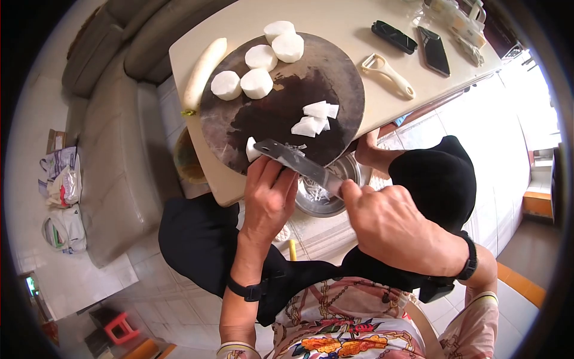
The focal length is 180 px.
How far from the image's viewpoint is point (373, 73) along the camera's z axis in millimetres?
285

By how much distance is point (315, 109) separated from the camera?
0.875ft

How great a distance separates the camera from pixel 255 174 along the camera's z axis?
0.255m

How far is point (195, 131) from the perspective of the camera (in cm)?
36.6

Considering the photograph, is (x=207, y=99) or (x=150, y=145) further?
(x=150, y=145)

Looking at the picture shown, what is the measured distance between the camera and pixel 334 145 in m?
0.273

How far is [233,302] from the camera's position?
0.269 m

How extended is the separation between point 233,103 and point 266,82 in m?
0.074

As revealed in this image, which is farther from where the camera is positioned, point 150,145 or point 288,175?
point 150,145

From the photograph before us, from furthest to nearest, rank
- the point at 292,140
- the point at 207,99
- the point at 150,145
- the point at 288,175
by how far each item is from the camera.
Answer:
the point at 150,145
the point at 207,99
the point at 292,140
the point at 288,175

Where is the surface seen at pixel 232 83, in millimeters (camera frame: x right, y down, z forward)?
(-91, -182, 269)

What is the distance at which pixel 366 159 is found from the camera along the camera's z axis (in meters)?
0.556

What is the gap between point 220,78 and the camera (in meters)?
0.275

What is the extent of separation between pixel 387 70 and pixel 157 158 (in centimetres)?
98.9

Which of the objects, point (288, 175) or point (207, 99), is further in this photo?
point (207, 99)

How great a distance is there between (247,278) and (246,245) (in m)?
0.059

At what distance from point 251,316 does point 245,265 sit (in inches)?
4.48

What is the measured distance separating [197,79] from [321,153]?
0.965ft

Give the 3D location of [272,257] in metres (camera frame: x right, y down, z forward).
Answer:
(-0.033, 0.163, 0.423)

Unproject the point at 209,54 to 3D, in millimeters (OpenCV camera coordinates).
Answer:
(-169, -299, 301)

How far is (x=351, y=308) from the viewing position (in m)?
0.270

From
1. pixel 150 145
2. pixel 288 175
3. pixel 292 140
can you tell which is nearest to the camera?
pixel 288 175

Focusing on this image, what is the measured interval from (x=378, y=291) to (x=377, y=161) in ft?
1.218
